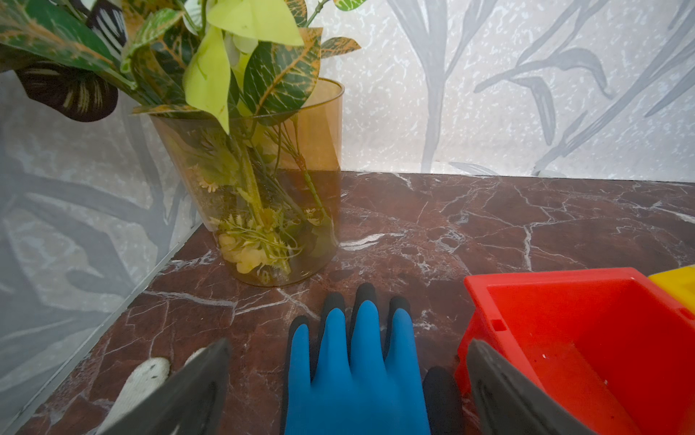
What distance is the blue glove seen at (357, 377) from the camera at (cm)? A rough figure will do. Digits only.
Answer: 17
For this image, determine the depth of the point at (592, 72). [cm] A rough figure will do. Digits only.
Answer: 38
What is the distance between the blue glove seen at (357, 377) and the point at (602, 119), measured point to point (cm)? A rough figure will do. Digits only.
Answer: 55
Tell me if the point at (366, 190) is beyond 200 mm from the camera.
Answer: Yes
